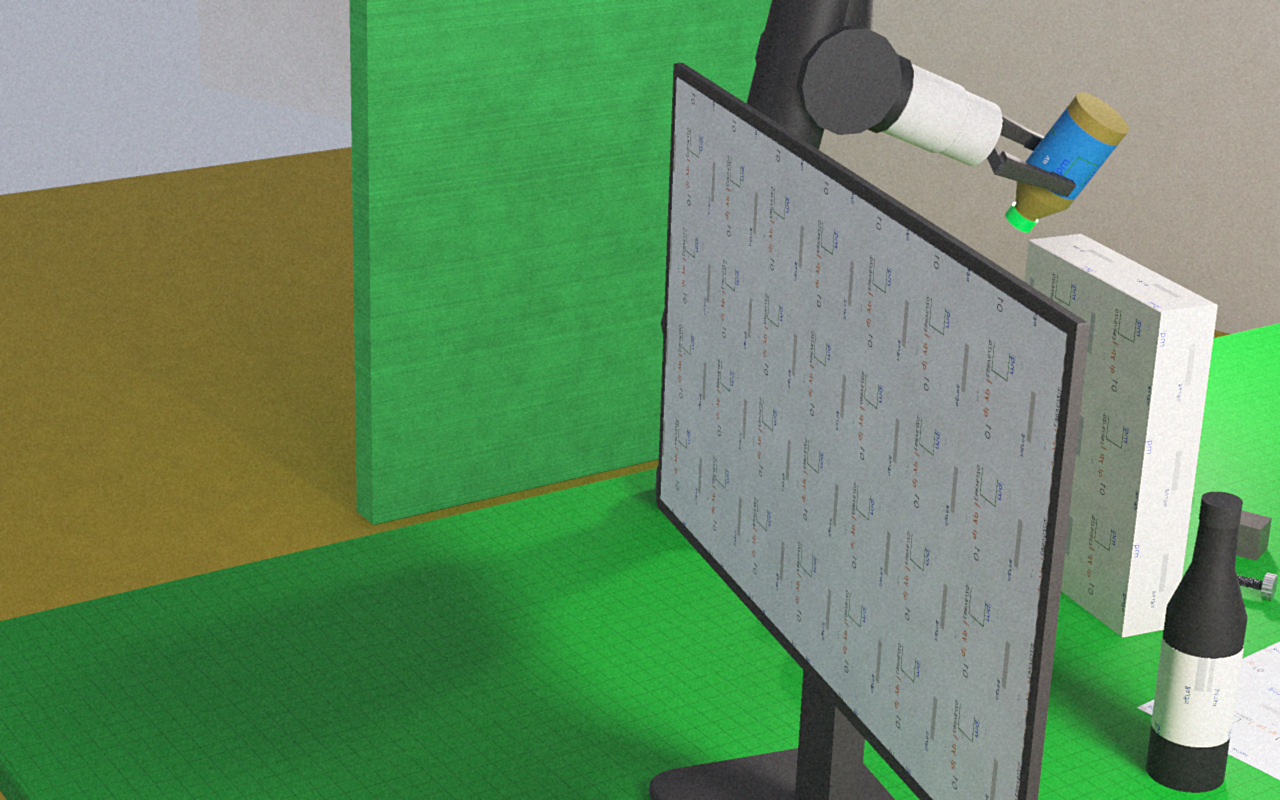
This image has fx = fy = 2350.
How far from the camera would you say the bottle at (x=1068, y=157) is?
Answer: 2.21 m.
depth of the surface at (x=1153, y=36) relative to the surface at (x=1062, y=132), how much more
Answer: 3.13 m.
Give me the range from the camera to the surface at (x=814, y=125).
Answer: 2.10 m.
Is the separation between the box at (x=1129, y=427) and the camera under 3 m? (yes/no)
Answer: Yes.
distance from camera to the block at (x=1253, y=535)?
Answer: 2.16 m.
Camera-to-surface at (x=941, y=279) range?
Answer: 1.40 m.
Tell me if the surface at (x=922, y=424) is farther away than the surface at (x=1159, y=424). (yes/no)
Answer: No.
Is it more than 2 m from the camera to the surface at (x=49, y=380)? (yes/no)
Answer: Yes.
